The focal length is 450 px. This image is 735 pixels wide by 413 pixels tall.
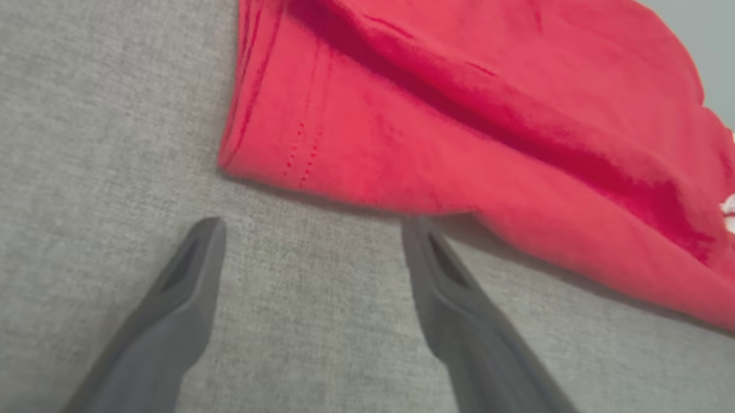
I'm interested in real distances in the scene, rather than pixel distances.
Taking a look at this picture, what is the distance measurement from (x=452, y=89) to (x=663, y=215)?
11.1 cm

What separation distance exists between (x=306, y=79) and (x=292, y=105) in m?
0.010

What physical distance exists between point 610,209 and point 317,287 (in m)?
0.116

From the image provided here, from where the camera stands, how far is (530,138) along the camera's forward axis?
0.542 feet

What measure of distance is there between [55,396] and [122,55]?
7.6 centimetres

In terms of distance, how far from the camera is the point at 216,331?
9.7 centimetres

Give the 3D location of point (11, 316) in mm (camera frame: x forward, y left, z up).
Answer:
(77, 65, -21)

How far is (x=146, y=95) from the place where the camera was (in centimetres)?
10.3

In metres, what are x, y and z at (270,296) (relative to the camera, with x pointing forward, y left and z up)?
(0.106, 0.023, -0.021)

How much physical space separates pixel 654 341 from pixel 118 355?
19.8cm

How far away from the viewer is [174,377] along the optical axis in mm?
75

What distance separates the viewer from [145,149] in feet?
0.326

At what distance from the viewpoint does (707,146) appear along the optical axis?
256 mm

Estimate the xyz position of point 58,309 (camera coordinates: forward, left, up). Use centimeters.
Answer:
(8.1, 5.9, -2.0)

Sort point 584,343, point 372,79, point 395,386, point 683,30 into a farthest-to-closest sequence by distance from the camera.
point 683,30, point 584,343, point 372,79, point 395,386

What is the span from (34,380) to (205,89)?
0.244ft

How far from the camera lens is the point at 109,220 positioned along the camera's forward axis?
9.1 centimetres

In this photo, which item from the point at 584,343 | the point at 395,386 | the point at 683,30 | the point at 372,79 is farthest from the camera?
the point at 683,30

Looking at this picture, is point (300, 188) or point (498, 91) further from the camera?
point (498, 91)

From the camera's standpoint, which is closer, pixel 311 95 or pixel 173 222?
pixel 173 222

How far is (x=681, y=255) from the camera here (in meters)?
0.181

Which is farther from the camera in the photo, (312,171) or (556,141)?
(556,141)

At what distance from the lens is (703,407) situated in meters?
0.199
